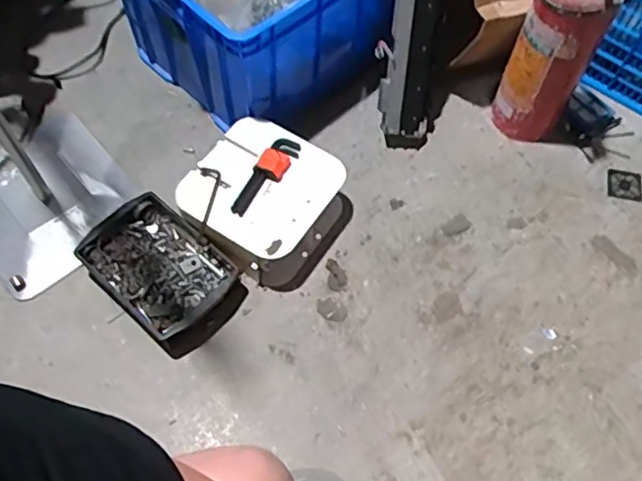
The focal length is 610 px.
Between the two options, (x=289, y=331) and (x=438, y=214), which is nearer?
(x=289, y=331)

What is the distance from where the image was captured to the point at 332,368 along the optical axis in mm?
1034

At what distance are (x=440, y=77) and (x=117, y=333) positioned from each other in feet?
2.670

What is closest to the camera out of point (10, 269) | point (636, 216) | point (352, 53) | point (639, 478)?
point (639, 478)

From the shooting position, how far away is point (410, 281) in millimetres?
1132

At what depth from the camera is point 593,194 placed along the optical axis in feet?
4.043

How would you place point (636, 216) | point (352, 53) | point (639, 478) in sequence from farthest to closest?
point (352, 53) → point (636, 216) → point (639, 478)

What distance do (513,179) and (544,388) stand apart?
1.419ft

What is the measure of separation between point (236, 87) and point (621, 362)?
83.1cm

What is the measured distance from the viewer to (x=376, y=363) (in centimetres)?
104.4

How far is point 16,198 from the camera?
3.705 ft

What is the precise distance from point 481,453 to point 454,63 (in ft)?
2.480

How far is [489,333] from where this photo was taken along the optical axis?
3.516ft

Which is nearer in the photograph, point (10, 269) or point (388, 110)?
point (10, 269)

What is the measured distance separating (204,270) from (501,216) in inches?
22.47

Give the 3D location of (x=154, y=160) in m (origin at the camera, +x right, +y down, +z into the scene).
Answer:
(-0.332, -0.159, 1.224)

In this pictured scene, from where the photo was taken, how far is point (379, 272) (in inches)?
44.88

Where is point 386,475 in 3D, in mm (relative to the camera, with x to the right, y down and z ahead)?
(101, 364, 951)

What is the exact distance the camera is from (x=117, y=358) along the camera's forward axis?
1.020 metres

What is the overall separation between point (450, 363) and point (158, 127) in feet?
2.388

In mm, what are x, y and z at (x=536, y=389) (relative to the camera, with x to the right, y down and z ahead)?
(362, 251, 1030)

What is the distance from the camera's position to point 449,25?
1.177m

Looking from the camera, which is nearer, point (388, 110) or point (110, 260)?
point (110, 260)
